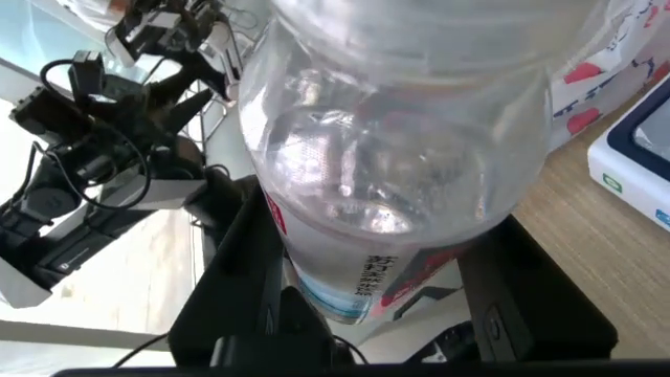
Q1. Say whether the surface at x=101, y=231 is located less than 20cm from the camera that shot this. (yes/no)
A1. No.

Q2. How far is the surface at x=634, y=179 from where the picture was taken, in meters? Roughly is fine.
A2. Depth: 0.24m.

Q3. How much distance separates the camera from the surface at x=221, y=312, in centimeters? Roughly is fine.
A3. Roughly 7cm.

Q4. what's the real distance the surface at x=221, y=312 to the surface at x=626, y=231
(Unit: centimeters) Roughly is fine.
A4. Close to 33cm.

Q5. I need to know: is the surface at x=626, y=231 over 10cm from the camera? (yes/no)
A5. Yes.

